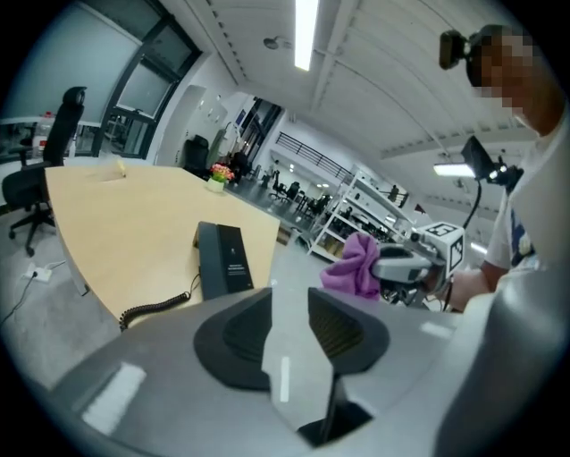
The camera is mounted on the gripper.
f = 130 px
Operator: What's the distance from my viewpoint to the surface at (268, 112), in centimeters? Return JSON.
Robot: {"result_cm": 414}
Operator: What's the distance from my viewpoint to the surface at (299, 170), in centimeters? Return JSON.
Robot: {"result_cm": 441}
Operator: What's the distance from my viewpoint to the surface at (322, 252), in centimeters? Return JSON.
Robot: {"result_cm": 260}
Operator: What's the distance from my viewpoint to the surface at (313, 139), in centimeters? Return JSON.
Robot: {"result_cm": 409}
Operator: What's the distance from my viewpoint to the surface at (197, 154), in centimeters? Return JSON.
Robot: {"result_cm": 177}
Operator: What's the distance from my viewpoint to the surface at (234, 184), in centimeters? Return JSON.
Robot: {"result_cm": 355}
